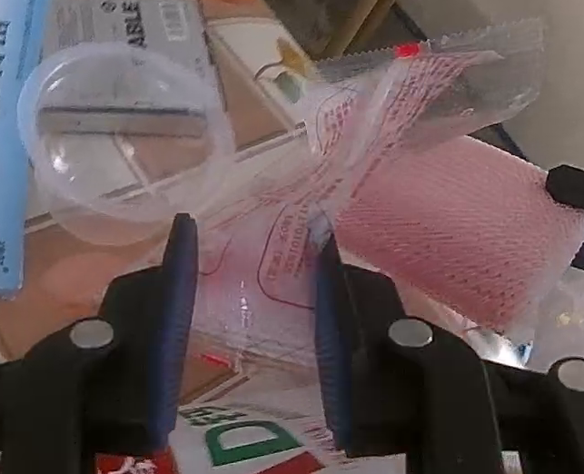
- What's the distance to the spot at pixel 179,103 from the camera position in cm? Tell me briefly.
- It's about 26.5 cm away.
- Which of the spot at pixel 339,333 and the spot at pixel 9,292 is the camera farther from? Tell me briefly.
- I'd go with the spot at pixel 9,292.
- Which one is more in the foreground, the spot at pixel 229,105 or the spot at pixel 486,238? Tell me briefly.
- The spot at pixel 486,238 is nearer.
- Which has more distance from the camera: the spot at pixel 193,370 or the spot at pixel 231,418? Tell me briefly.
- The more distant is the spot at pixel 193,370.
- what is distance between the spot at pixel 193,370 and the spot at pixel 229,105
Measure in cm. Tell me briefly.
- I get 15.9 cm.
